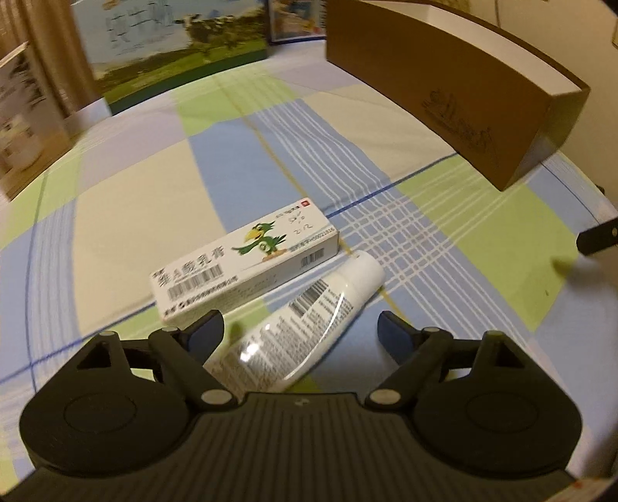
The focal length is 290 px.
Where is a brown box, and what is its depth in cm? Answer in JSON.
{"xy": [456, 89], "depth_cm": 22.6}
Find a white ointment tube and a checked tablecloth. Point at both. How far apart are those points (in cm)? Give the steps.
White ointment tube: at (305, 321), depth ≈ 16.2 cm
Checked tablecloth: at (483, 247), depth ≈ 20.3 cm
Gap across the image ≈ 15.2 cm
Depth gap = 20.3 − 16.2 = 4.1 cm
Straight-line distance = √(gap across the image² + depth gap²) = √(15.2² + 4.1²) = 15.7 cm
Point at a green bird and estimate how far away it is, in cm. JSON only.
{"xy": [262, 245], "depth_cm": 18.2}
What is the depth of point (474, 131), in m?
0.234
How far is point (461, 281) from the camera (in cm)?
18.8
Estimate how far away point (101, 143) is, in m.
0.298
